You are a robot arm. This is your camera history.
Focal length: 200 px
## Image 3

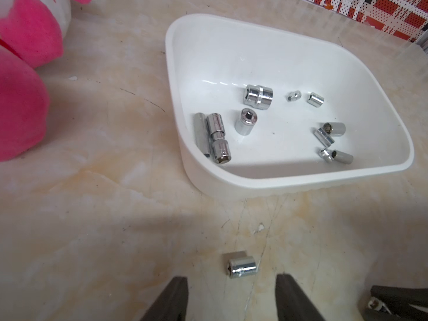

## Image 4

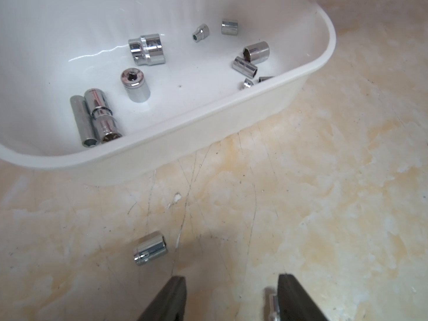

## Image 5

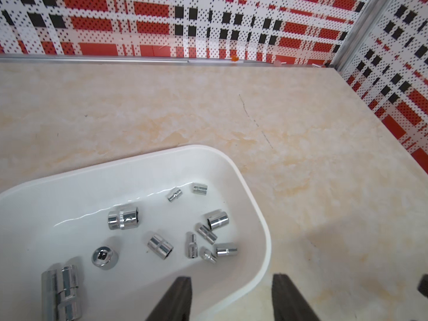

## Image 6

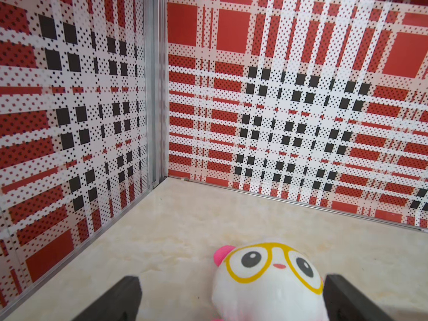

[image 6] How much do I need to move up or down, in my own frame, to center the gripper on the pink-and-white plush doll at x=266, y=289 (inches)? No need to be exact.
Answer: 3 down
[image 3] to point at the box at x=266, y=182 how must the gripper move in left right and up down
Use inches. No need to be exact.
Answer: 1 right / 1 up
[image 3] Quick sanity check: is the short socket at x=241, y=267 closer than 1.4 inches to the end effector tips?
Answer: nope
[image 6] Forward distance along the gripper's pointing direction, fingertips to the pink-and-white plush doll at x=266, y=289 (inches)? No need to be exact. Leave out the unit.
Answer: 2
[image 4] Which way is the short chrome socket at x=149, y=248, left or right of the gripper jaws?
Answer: left
